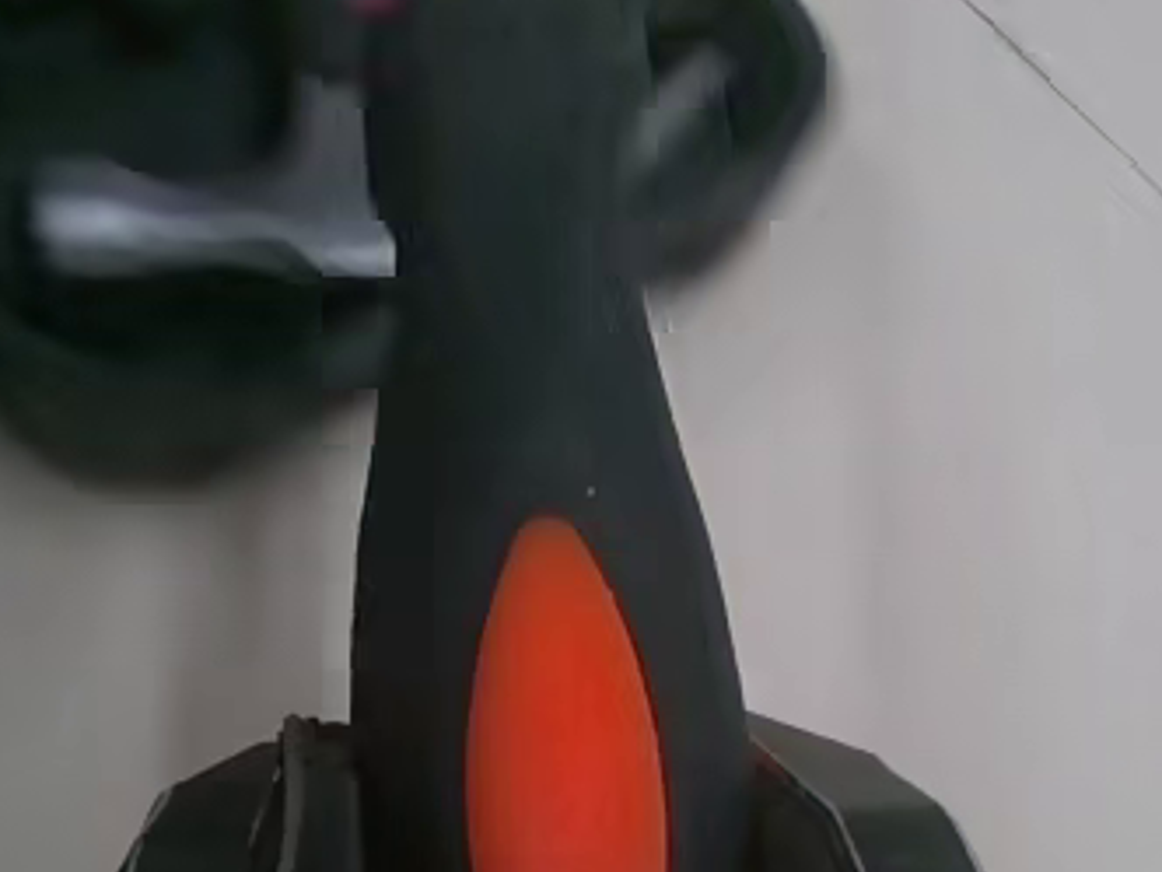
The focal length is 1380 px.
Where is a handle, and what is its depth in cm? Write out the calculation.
Position in the image: (554, 649)
Edge pixels: (356, 686), (733, 667)
Span in the image = sqrt((733 - 356)^2 + (686 - 667)^2) = 377 px
Actual span: about 2.2 cm
Depth = focal length * actual span / span in the image = 1380 * 2.2 / 377 = 8.1 cm
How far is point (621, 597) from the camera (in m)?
0.079
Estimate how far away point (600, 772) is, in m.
0.076
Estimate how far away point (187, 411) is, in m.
0.190
